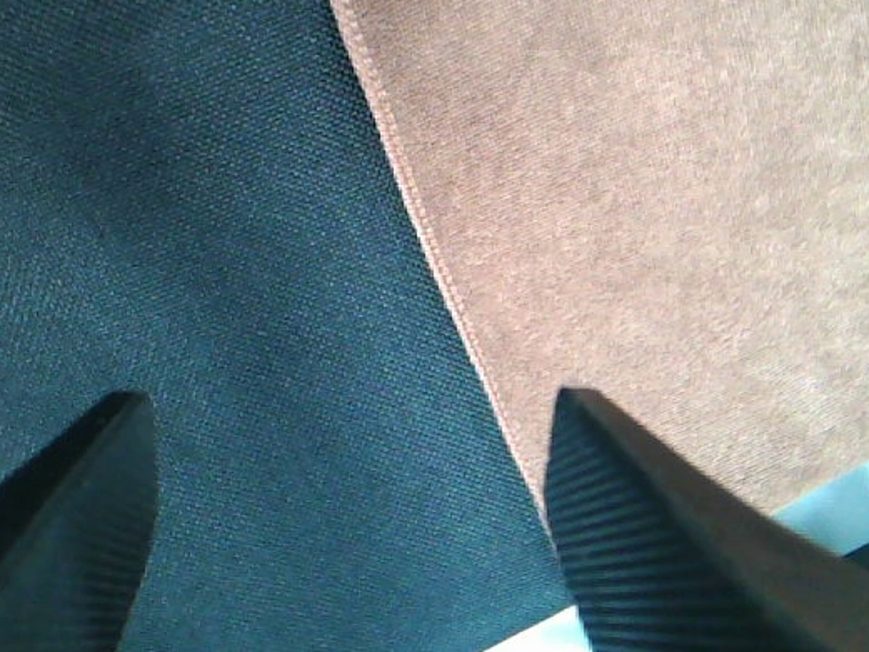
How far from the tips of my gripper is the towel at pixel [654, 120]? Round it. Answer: 15 centimeters
